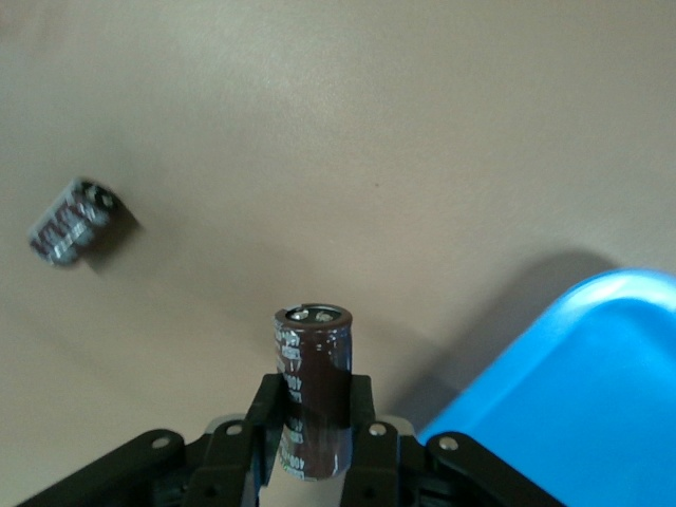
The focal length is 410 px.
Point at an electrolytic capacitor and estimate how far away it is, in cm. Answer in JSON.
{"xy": [312, 399], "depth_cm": 14.9}
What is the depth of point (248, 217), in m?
0.235
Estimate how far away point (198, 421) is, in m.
0.259
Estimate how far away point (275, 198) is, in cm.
23.1
